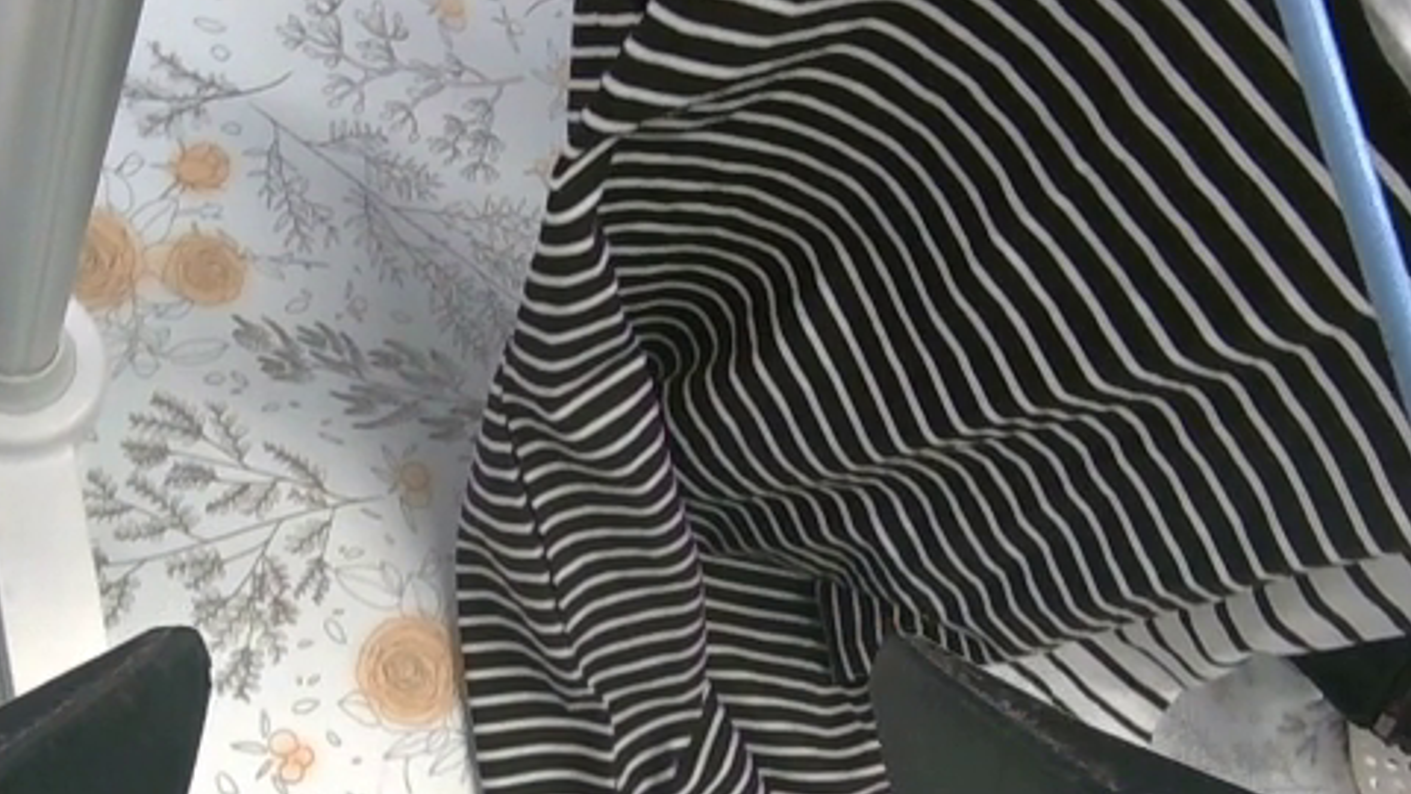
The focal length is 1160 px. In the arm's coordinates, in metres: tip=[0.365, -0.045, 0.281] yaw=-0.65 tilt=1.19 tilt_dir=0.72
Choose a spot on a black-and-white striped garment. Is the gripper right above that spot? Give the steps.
Black-and-white striped garment: at (945, 319)
Spot straight below the gripper: (190, 765)
Error right in the image ≈ 0.157 m
Error up in the image ≈ 0.112 m
Image right, in the arm's axes = (cos(yaw), sin(yaw)) = (cos(-0.65), sin(-0.65)) = (0.796, -0.605)
Image up, in the arm's axes = (-sin(yaw), cos(yaw)) = (0.605, 0.796)
Move = error right × image right + error up × image up = 0.157 × (0.796, -0.605) + 0.112 × (0.605, 0.796) = (0.193, -0.006) m
Goal = tip + move = (0.365, -0.045) + (0.193, -0.006) = (0.558, -0.051) m
Length of the move = √(0.193² + (-0.006)²) = 0.193 m
Lined up (within 0.02 m)? 0.193 ≥ 0.02, so no
